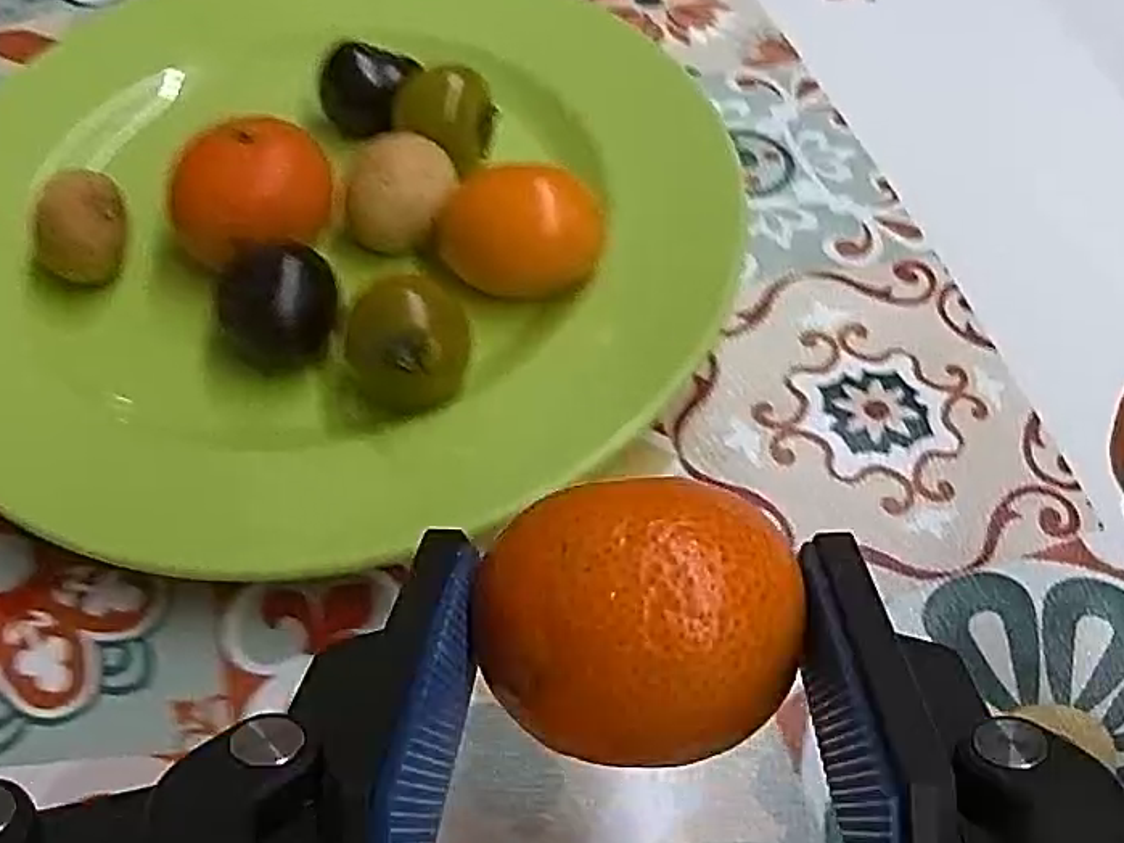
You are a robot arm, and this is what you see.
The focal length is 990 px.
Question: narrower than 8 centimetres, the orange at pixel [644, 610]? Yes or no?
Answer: yes

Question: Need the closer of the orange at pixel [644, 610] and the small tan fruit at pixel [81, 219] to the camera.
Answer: orange

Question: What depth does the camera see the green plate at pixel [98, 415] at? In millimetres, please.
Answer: 190

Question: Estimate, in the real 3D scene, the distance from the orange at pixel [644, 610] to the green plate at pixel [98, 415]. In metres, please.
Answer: 0.145

